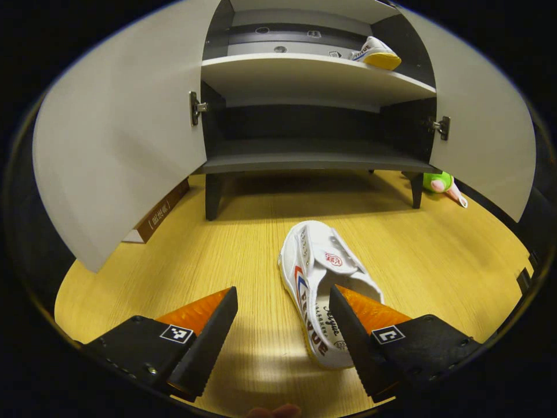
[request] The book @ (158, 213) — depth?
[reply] 349 mm
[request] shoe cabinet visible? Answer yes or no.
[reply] Yes
